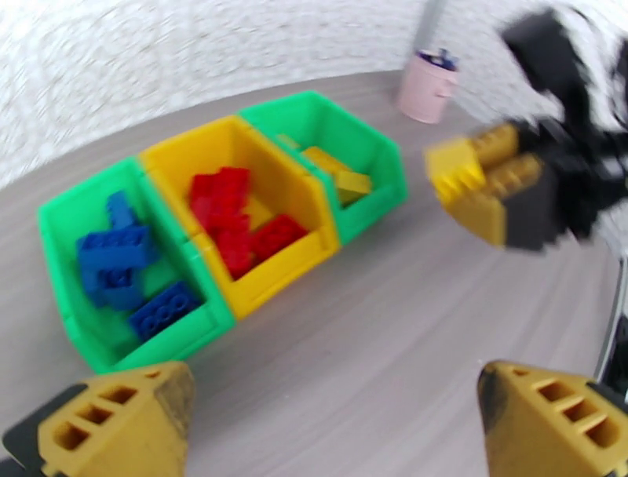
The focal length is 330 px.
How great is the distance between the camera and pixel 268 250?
0.993 feet

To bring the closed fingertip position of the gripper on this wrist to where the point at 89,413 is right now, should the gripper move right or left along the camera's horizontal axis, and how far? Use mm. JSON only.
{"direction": "left", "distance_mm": 57}

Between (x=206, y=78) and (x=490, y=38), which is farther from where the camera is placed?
(x=490, y=38)

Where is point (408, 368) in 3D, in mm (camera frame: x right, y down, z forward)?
(74, 129, 276)

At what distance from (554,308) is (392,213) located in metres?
0.266

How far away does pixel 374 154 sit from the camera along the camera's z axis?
0.378 m

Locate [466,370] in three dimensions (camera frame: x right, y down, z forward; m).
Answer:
(0.138, 0.142, 0.282)

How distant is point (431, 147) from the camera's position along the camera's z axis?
0.523 meters

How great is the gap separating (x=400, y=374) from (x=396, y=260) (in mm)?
128

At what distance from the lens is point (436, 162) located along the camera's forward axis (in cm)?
20.5

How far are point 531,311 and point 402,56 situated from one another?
26.59 inches

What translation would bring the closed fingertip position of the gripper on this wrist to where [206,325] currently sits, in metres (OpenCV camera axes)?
(-0.095, 0.025, 0.139)

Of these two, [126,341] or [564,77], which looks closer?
[564,77]

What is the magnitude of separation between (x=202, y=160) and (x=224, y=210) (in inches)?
3.15

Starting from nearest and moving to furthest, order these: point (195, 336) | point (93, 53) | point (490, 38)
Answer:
1. point (195, 336)
2. point (93, 53)
3. point (490, 38)

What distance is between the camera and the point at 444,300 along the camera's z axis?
332 mm

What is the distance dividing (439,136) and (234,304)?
0.473 metres

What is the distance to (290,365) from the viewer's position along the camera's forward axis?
259 millimetres

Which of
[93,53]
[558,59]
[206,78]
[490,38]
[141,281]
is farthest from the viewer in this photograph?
[490,38]

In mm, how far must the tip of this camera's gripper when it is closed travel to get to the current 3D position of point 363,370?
195

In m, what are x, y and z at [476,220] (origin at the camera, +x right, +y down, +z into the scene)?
(0.092, -0.005, 0.188)

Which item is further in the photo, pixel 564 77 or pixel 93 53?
pixel 93 53

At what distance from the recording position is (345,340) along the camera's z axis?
0.934 feet

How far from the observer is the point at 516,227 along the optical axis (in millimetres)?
173

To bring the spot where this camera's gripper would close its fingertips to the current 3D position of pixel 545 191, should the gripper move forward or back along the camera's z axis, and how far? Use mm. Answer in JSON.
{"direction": "forward", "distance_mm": 64}

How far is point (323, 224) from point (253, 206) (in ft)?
0.330

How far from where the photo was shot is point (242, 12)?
0.424 metres
